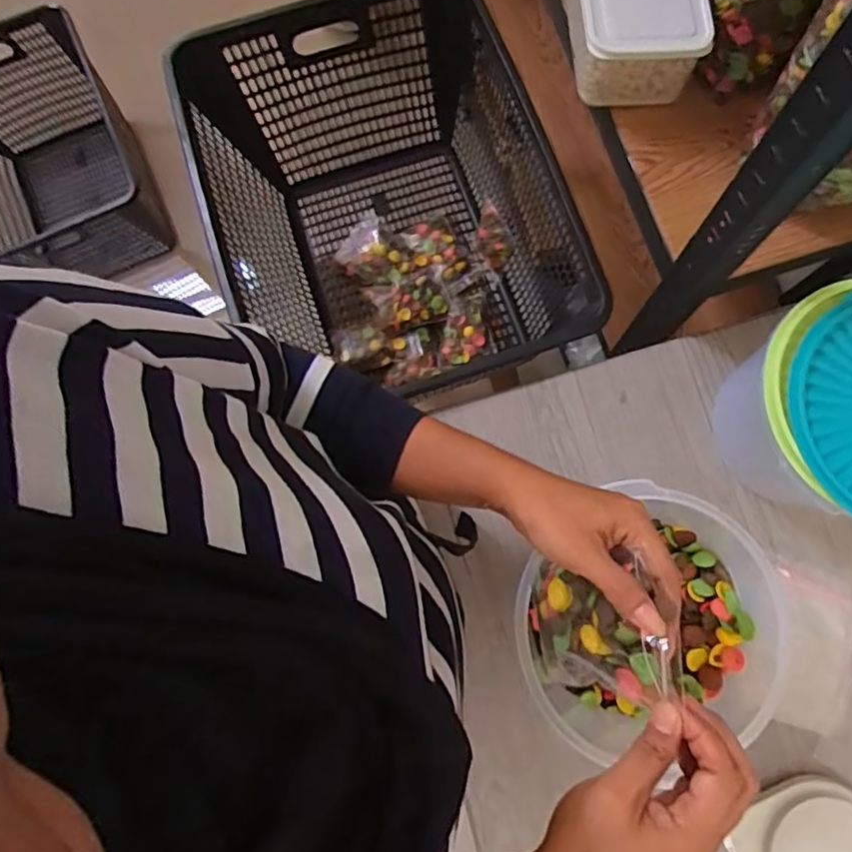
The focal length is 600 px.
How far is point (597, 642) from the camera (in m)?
0.39
